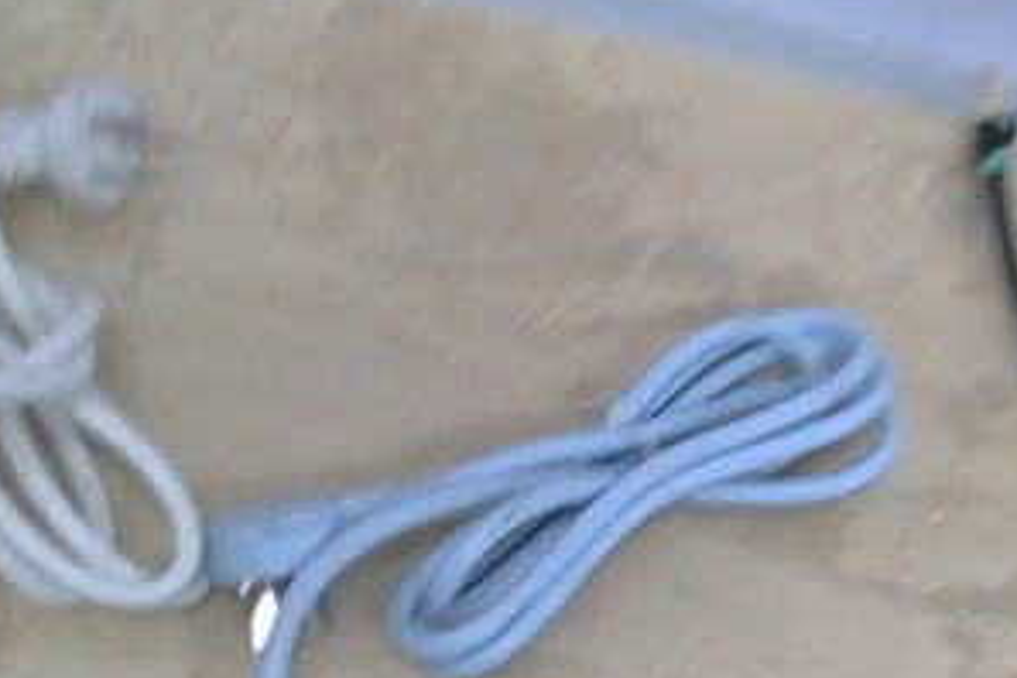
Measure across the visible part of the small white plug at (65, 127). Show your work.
True span ≈ 2.8 cm
Edges: (65, 87), (65, 196)
Span in the image = 196 - 87 = 109 px
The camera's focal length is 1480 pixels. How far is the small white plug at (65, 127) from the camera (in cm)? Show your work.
Depth = focal length * true span / span in the image = 1480 * 2.8 / 109 = 38.0 cm
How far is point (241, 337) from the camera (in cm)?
41.5
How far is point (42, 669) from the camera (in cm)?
37.0
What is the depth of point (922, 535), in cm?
46.2
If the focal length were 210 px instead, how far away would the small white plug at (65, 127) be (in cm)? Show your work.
Depth = focal length * true span / span in the image = 210 * 2.8 / 109 = 5.4 cm
